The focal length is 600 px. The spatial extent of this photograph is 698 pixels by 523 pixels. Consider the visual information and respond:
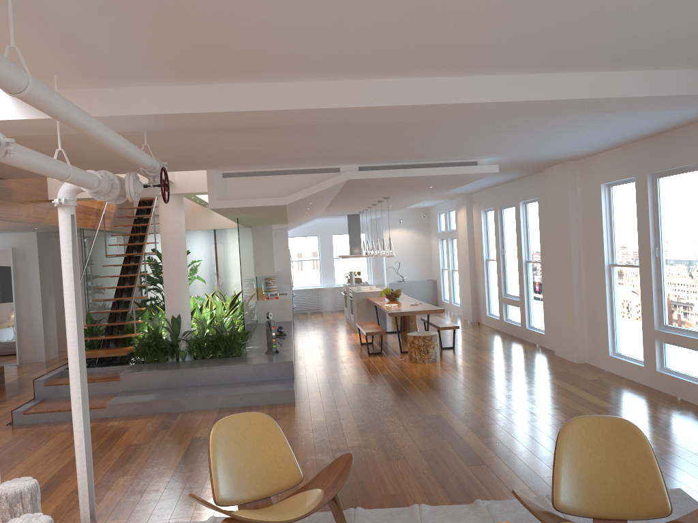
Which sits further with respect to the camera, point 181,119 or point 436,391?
point 436,391

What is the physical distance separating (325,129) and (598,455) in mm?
3114

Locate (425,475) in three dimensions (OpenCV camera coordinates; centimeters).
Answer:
(57, 160, 450)

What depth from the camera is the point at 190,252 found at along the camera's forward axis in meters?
11.4

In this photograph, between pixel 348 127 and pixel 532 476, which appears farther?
pixel 348 127

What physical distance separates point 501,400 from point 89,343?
590cm

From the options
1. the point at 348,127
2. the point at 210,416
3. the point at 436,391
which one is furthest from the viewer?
the point at 436,391

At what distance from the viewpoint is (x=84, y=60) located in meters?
3.19

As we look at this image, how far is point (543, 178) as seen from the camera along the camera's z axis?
29.9 ft

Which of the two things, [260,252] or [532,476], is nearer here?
[532,476]

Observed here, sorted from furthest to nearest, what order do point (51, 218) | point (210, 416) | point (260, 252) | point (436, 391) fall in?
point (260, 252)
point (51, 218)
point (436, 391)
point (210, 416)

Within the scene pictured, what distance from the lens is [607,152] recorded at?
7.25 metres

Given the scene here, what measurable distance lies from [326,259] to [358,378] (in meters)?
9.18

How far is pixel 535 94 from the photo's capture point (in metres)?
3.98

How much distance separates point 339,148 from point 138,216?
5.86 m

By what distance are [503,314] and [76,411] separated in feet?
28.3

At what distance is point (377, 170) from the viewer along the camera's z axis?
7050mm

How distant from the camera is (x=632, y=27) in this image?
3.18m

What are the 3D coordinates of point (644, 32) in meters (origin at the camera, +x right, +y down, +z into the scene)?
(1.60, -1.24, 3.27)

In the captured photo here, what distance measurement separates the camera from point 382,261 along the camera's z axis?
17.0m

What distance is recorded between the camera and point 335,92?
386 centimetres

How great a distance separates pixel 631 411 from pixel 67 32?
5.60 metres

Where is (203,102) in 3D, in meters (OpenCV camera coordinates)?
(-0.91, -0.99, 3.77)
